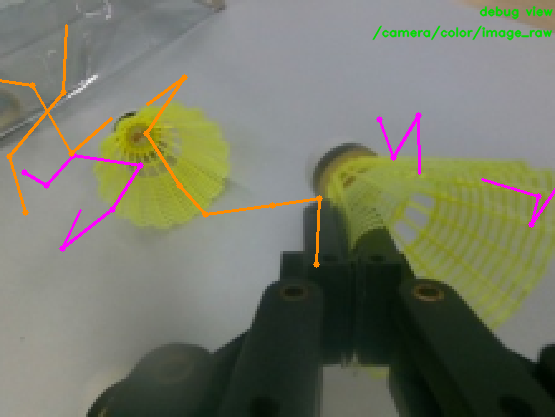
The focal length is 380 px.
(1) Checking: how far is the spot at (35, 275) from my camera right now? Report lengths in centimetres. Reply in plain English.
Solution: Estimated at 20.6 centimeters.
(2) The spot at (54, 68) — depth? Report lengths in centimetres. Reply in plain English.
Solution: That's 31.4 centimeters.
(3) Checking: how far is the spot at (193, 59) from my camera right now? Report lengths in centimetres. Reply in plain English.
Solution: The spot at (193, 59) sits about 29.3 centimeters away.
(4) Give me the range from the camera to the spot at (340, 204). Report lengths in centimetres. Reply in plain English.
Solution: Approximately 11.4 centimeters.
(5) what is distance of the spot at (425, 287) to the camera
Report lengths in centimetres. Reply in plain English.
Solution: Close to 7.1 centimeters.
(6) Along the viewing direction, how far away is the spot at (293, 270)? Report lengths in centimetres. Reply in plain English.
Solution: Roughly 8.8 centimeters.
